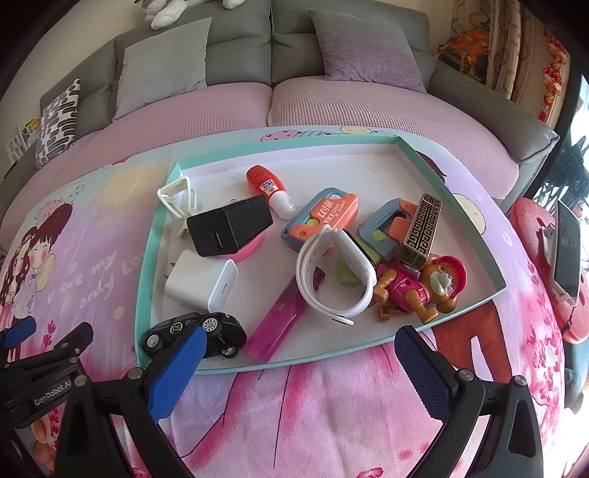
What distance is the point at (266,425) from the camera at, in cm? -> roughly 11.9 cm
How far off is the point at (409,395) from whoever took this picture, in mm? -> roughly 124 mm
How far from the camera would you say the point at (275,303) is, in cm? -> roughly 15.7 cm
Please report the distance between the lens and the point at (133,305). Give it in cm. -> roughly 16.4 cm
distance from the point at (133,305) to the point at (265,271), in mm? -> roughly 129 mm
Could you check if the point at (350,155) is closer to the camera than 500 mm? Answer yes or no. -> yes
